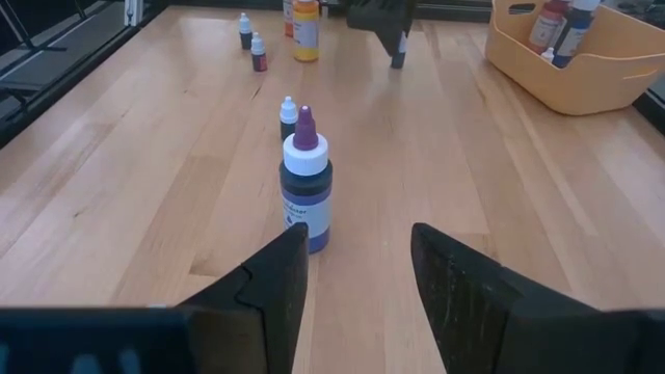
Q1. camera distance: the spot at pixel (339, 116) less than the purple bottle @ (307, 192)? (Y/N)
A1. N

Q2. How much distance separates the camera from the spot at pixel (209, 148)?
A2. 337 mm

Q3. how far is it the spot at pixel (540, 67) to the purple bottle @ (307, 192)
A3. 343 mm

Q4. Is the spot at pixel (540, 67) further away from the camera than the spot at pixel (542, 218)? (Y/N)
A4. Y

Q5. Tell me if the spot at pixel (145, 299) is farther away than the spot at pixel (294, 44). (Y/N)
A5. N

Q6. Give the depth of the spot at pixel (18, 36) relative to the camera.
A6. 2247 mm

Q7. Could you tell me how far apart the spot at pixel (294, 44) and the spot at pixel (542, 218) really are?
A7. 368 mm

